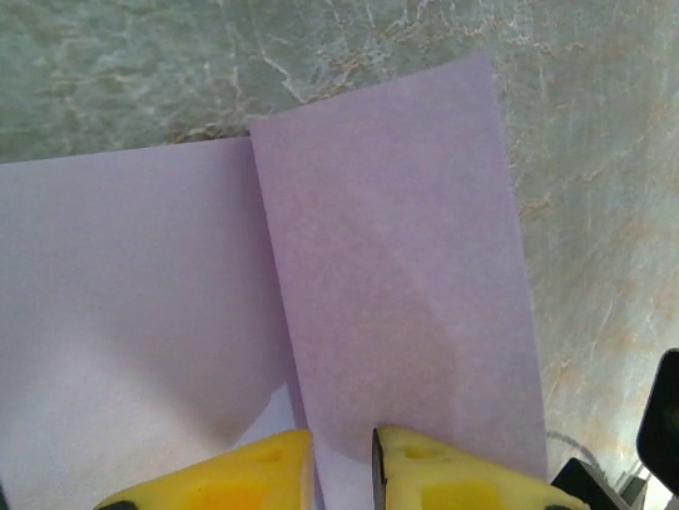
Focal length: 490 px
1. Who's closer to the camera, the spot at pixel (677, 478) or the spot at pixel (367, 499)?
the spot at pixel (367, 499)
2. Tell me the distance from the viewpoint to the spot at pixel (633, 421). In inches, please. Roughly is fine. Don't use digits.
fifteen inches
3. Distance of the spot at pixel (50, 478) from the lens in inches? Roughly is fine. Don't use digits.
three inches
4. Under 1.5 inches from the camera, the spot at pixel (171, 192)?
no
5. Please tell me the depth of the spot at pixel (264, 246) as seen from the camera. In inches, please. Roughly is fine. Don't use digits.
four inches
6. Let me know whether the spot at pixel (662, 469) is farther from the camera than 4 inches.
yes
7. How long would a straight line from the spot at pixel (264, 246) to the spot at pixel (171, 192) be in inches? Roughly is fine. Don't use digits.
one inch
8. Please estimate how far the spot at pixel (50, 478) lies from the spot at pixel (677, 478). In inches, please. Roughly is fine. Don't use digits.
six inches
